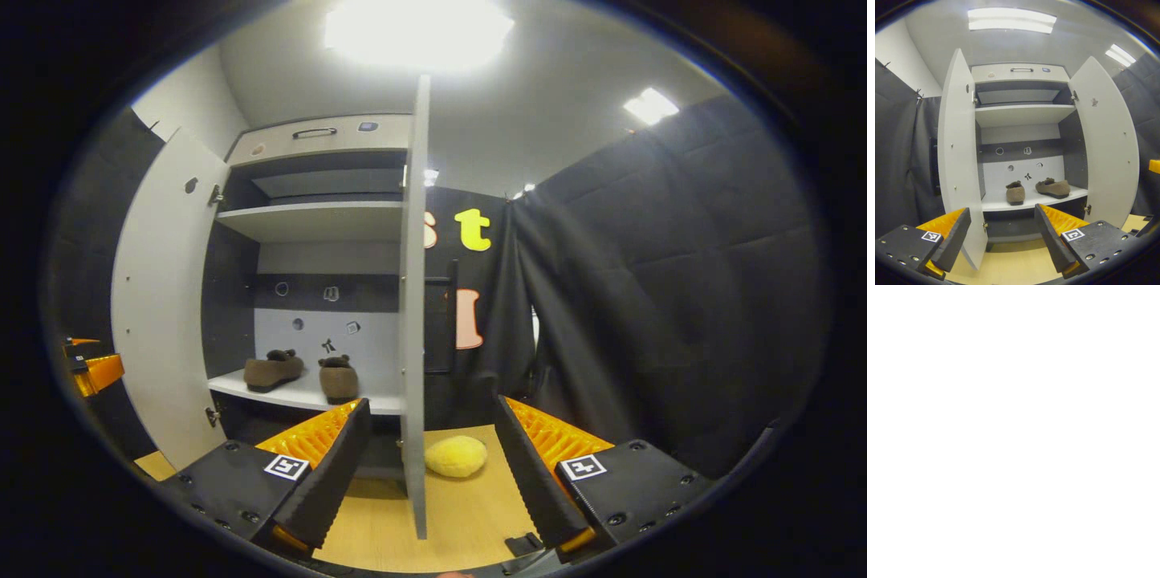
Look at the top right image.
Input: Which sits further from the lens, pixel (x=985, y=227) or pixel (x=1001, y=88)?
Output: pixel (x=1001, y=88)
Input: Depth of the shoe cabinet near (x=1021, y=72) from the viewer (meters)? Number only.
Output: 0.567
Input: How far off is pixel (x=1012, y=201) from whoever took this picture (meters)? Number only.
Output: 0.456
